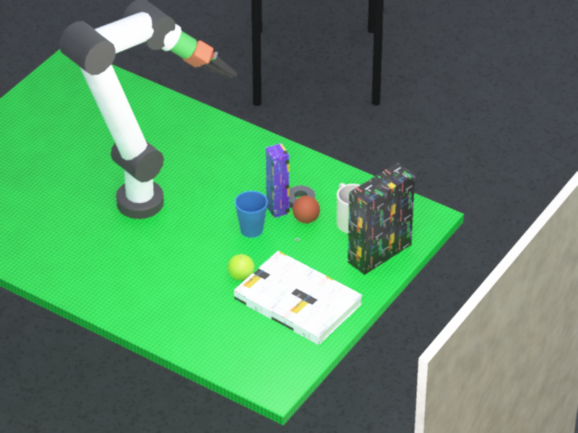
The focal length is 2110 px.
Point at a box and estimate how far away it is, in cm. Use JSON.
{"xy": [277, 180], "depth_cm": 499.2}
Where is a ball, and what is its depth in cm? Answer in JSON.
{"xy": [305, 209], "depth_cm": 500.9}
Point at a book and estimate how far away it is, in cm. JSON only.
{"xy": [298, 297], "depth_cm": 483.0}
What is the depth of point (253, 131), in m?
5.308
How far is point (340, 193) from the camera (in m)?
5.017
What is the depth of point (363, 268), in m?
4.913
